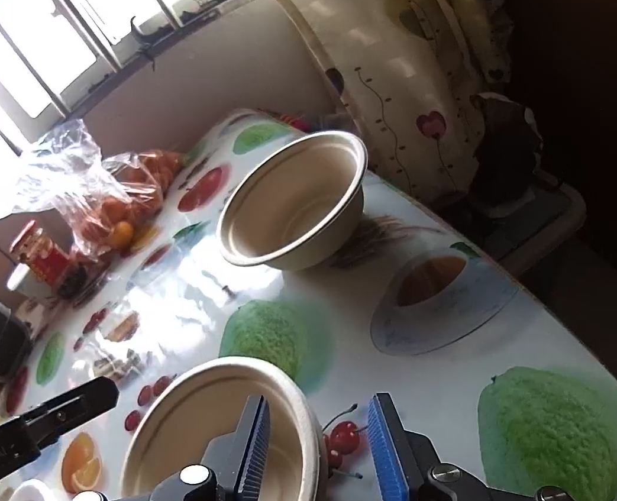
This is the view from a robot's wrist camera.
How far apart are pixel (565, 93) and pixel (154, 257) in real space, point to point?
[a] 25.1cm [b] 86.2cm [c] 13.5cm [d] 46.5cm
[b] 86.2cm
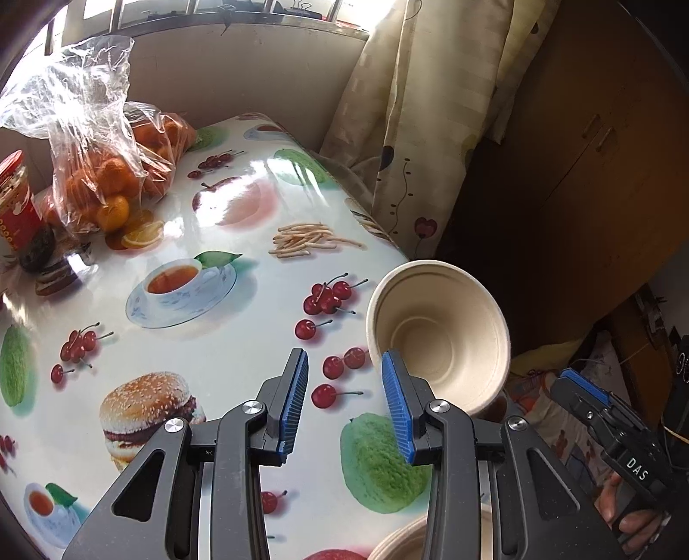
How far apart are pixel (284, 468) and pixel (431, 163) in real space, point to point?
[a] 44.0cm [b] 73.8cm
[a] 44.0cm
